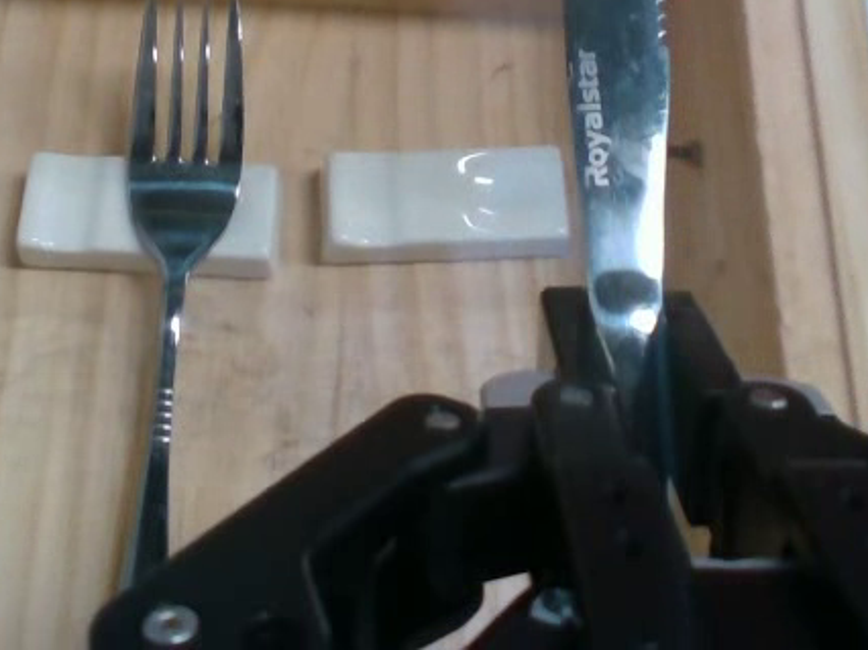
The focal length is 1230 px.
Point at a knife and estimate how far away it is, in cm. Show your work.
Position in the image: (604, 62)
Edge pixels: (570, 85), (669, 78)
Apparent size = √((669 − 570)² + (85 − 78)²) = 99 px
Physical size ≈ 1.4 cm
Depth = focal length × physical size / apparent size = 1230 × 1.4 / 99 = 17.4 cm
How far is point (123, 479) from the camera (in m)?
0.34
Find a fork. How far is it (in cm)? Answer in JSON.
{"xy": [182, 204], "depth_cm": 34.6}
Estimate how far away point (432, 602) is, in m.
0.14
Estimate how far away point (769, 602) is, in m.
0.11
